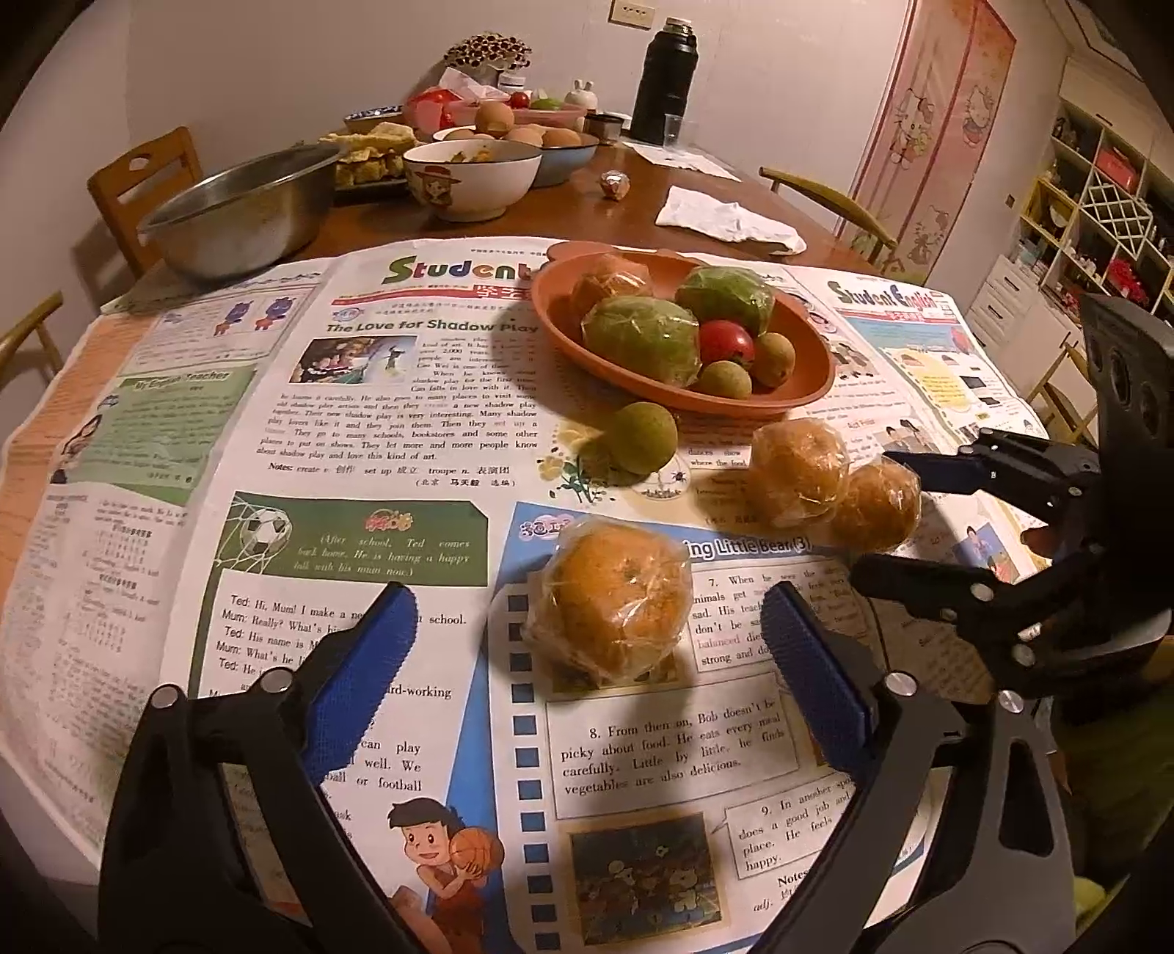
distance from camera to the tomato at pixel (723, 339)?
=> 199 mm
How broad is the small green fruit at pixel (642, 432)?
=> 26 mm
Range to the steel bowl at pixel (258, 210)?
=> 203 mm
